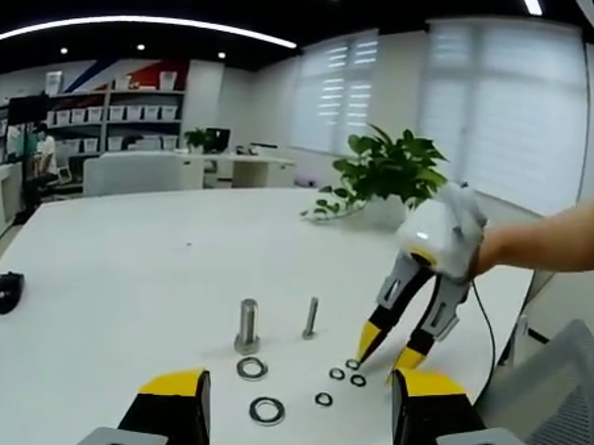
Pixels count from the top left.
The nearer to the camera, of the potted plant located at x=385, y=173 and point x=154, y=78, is the potted plant located at x=385, y=173.
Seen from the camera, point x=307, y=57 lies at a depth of 3.8 m.
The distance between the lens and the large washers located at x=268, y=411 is 0.2 m.
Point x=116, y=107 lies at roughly 3.2 m from the camera.
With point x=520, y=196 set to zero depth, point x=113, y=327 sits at -1.4 m.
